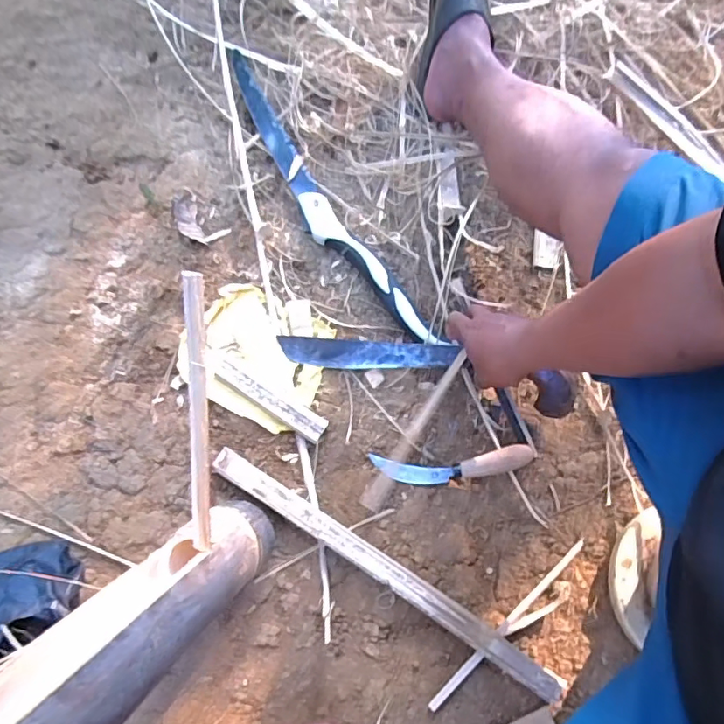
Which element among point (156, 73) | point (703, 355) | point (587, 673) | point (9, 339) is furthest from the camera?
point (156, 73)

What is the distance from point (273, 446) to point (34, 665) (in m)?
0.348

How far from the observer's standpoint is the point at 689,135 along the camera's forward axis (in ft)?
2.485

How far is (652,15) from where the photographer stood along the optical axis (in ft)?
2.670

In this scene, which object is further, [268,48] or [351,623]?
[268,48]

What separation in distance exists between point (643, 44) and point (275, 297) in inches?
26.91

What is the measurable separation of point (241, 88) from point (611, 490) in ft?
2.592

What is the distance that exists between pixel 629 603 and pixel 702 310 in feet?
1.396

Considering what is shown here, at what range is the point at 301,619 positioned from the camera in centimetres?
63.9

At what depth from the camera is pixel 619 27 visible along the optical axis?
31.70 inches

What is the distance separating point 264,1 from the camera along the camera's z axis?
0.899 m

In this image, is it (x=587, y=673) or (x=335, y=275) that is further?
(x=335, y=275)

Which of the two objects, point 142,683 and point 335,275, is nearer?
point 142,683

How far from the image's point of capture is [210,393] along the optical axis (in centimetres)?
70.8

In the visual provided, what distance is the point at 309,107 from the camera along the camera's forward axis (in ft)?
2.742

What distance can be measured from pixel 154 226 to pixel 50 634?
0.565 m

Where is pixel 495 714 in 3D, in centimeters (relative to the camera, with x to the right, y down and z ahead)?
(15.6, 41.1, 59.2)

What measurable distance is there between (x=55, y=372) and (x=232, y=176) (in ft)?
1.208

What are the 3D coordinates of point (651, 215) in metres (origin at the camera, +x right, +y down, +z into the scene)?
(0.252, -0.127, 0.449)

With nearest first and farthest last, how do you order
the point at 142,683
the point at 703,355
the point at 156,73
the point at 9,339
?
1. the point at 703,355
2. the point at 142,683
3. the point at 9,339
4. the point at 156,73

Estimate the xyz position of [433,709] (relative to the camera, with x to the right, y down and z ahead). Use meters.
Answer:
(0.083, 0.403, 0.595)

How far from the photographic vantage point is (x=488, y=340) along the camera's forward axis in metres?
0.551

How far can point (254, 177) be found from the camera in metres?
0.803
